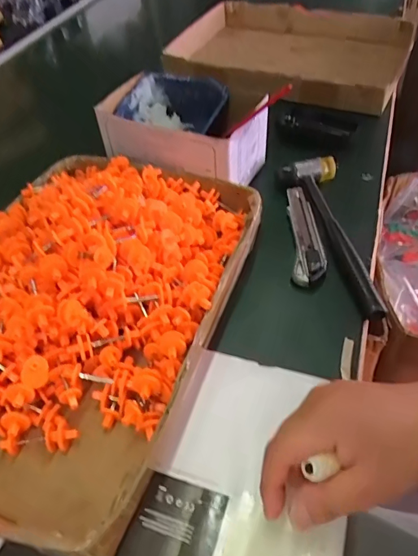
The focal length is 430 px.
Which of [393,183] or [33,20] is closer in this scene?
[393,183]

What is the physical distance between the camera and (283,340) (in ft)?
2.185

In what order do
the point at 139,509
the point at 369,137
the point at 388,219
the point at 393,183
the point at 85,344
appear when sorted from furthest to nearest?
1. the point at 388,219
2. the point at 393,183
3. the point at 369,137
4. the point at 85,344
5. the point at 139,509

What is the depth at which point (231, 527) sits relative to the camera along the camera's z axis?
30.7 cm

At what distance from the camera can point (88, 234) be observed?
1.278 feet

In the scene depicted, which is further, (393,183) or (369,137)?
(393,183)

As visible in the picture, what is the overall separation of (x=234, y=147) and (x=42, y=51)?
0.812 metres

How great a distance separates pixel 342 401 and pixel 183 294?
6.51 inches

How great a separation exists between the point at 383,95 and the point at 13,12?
91.1cm

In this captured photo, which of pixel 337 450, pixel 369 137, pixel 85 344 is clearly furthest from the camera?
pixel 369 137

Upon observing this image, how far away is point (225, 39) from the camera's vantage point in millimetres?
861

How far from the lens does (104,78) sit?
118.6 cm

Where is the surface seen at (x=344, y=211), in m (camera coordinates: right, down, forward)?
(0.222, -0.110, 0.707)

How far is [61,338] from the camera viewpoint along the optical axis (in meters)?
0.373

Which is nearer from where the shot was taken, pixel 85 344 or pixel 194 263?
pixel 85 344

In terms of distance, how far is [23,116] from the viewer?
95.1cm

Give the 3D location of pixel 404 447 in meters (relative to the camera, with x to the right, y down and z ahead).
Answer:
(0.123, 0.107, 0.273)

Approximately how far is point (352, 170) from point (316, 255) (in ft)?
0.859

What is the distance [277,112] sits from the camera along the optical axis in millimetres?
619

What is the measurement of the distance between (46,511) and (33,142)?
88.0 centimetres

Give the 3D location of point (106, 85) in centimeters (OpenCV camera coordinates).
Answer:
(-28.2, -53.0, 118.7)

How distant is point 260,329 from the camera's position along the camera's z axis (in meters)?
0.663

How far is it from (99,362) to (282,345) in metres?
0.365
